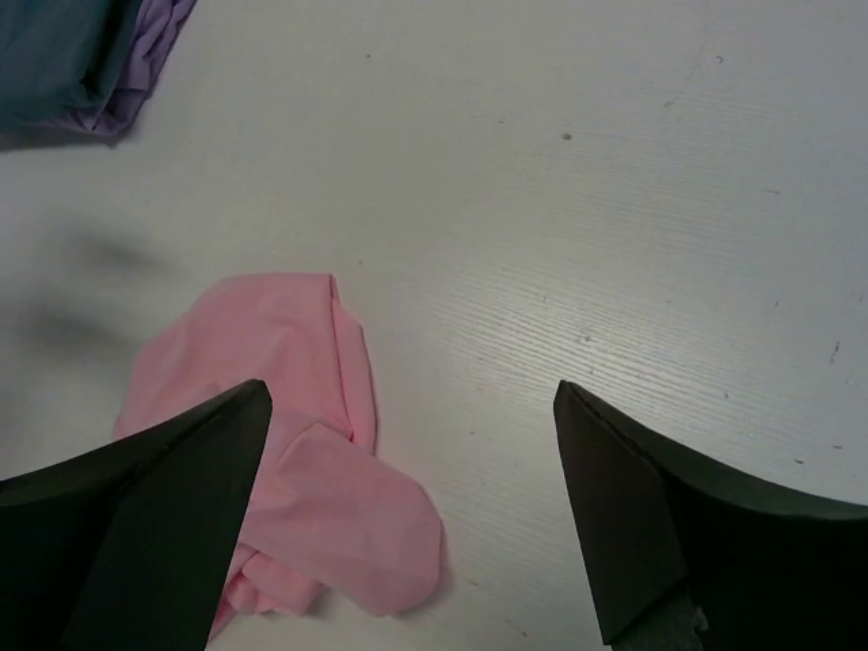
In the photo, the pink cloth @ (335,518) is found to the left of the gripper.
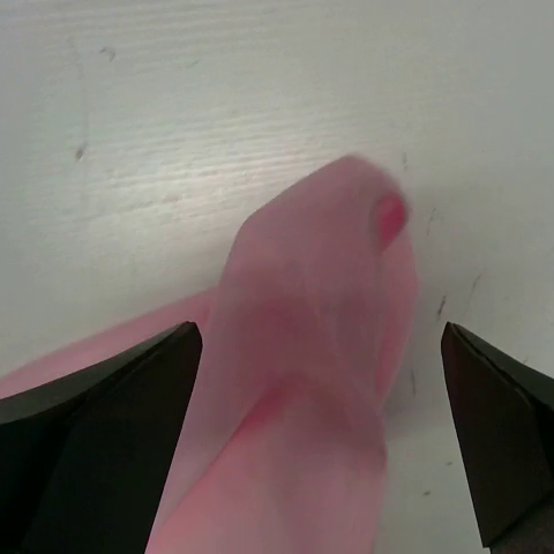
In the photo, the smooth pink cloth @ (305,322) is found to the left of the gripper.
